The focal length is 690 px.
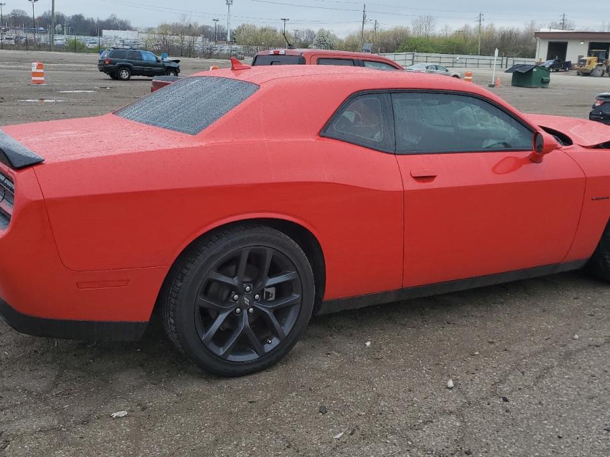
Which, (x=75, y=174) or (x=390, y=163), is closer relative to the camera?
(x=75, y=174)

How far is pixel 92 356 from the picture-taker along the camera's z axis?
12.1ft

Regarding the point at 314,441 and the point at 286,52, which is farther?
the point at 286,52

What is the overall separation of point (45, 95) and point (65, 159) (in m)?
18.5

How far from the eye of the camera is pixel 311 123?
363cm

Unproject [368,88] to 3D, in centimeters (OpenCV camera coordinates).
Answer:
(36, -79, 385)

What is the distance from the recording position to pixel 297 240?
3.63m

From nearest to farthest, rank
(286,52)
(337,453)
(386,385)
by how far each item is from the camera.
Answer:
(337,453), (386,385), (286,52)

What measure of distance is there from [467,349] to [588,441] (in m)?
0.99

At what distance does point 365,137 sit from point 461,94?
0.83 m

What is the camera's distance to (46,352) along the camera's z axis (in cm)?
371

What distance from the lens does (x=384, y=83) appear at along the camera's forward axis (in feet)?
12.9

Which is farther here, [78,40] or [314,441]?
[78,40]

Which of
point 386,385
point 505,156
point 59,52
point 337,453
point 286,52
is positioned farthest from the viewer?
point 59,52

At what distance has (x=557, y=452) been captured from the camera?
2908 mm

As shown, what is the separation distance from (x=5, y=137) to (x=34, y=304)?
941 millimetres

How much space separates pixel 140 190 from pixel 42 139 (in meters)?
0.82

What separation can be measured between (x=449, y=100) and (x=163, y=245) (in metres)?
2.00

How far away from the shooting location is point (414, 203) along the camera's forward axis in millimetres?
3776

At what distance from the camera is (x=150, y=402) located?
323 cm

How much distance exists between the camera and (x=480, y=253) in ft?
13.6

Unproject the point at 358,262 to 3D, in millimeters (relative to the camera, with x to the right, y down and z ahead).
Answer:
(290, 183, 3716)

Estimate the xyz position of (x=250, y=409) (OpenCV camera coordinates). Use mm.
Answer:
(-251, 829, 3194)
